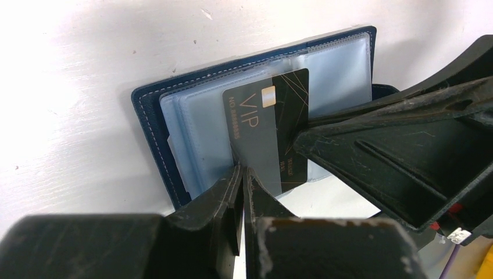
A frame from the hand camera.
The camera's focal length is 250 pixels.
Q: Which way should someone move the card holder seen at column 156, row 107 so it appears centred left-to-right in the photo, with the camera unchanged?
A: Right
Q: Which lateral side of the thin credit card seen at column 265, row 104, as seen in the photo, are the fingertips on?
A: Left
